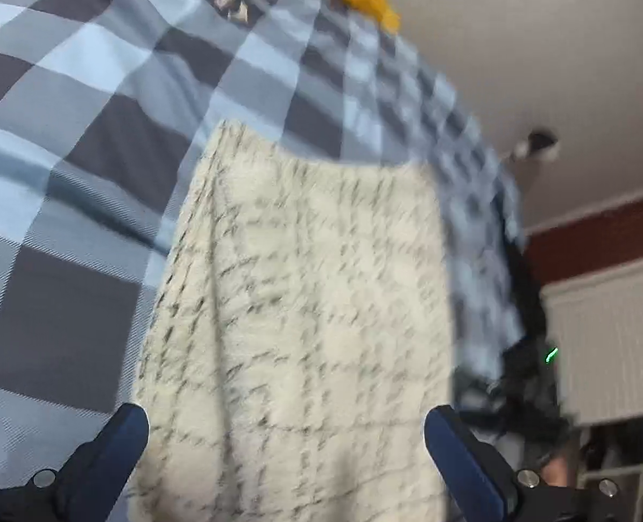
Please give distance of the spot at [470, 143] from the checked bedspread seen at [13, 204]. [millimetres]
About 1058 mm
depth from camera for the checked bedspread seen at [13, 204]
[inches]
About 5.2 in
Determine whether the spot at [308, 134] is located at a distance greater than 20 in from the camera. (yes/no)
No
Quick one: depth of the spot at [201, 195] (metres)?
About 0.214 m
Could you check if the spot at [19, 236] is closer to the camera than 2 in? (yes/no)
No
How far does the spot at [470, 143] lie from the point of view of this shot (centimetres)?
About 90.8 cm
